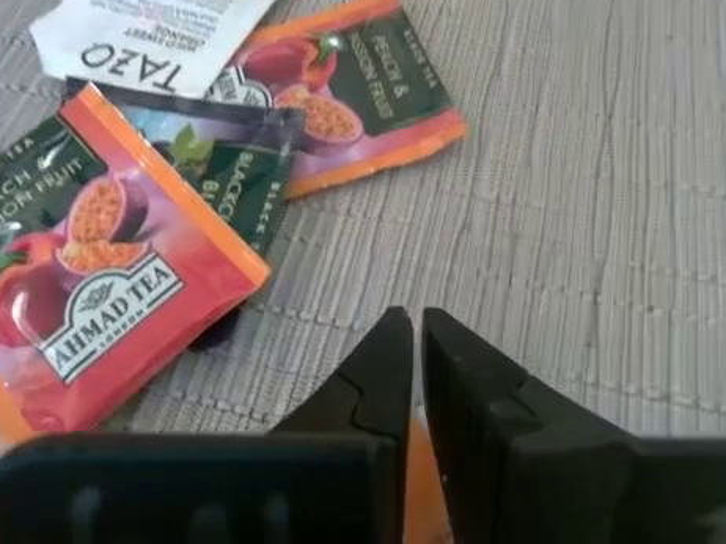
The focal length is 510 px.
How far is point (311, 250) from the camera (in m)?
0.126
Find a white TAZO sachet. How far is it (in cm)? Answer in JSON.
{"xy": [142, 33], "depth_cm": 15.7}
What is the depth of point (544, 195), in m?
0.131
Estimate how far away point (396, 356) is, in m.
0.085
